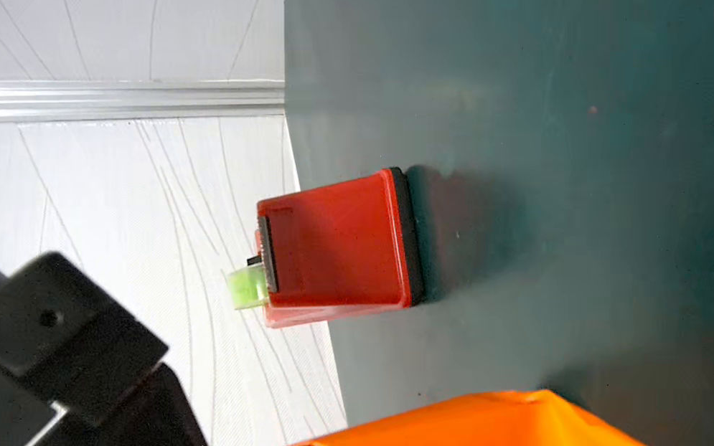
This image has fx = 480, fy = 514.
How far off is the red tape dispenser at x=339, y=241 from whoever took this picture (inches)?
The camera is 8.4 inches from the red tape dispenser at x=339, y=241.
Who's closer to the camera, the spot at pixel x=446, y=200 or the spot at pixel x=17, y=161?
It looks like the spot at pixel x=446, y=200 is nearer.
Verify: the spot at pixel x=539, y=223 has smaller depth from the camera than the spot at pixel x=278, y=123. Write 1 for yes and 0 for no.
1
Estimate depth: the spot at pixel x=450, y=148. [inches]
6.7 inches.
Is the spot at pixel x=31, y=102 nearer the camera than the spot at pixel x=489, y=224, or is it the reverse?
The spot at pixel x=489, y=224, I think.
